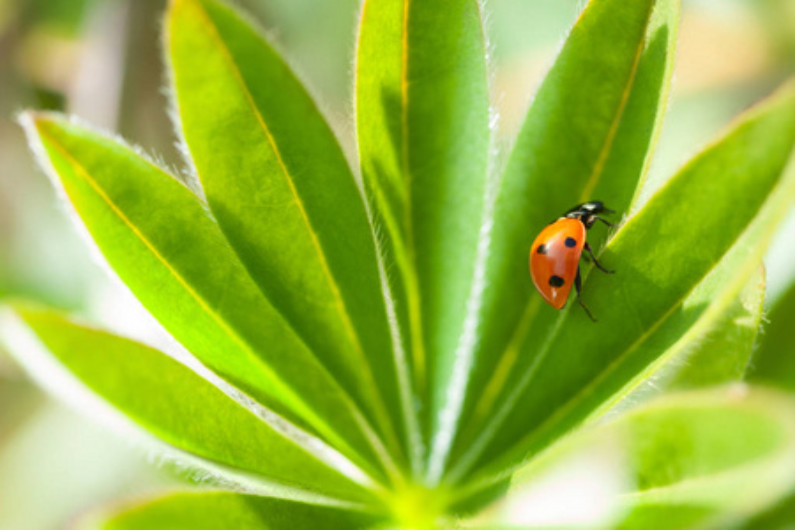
The camera is separated from the ladybug shell by 3.4 inches.
